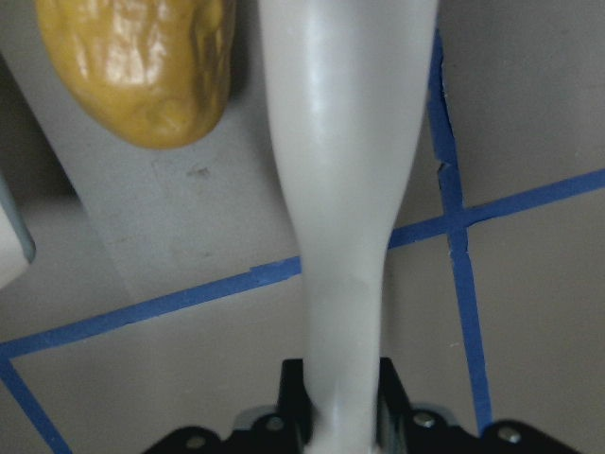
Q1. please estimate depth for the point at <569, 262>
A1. 22.7cm

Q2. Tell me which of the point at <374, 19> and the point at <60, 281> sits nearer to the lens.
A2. the point at <374, 19>

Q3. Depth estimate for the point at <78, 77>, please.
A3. 12.8cm

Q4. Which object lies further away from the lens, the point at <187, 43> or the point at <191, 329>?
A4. the point at <191, 329>

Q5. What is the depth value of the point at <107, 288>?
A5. 20.8cm

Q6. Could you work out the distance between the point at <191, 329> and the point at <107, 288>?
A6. 4.5cm

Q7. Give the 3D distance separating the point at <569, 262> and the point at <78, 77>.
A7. 23.5cm

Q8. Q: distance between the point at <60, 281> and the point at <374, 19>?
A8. 18.1cm

